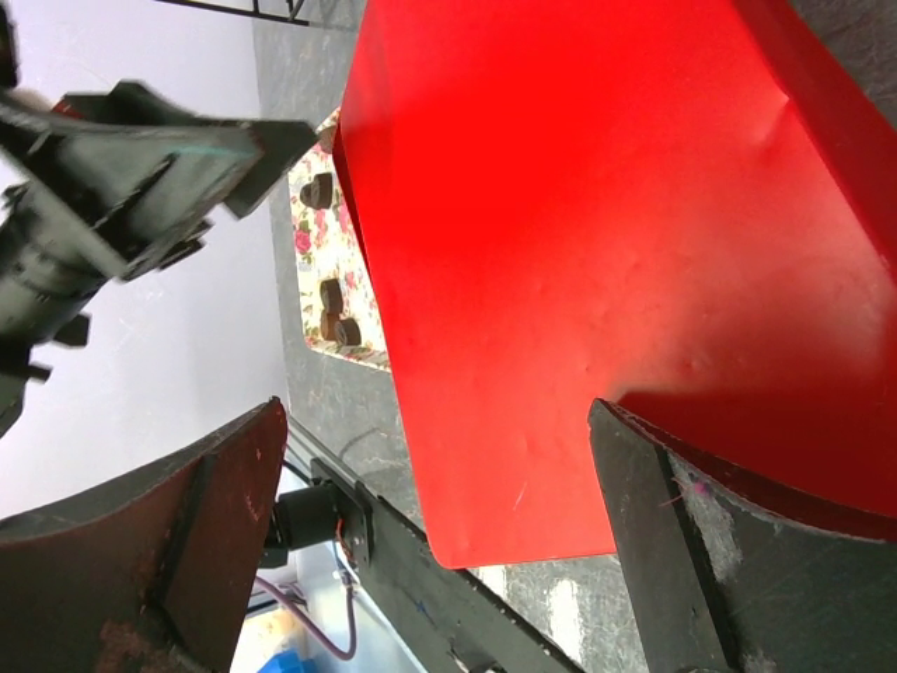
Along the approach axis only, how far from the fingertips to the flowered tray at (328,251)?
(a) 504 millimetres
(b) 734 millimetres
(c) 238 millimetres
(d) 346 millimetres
(d)
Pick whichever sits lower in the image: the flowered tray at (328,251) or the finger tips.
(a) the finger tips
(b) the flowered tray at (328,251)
(a)
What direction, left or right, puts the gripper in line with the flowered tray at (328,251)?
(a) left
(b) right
(a)
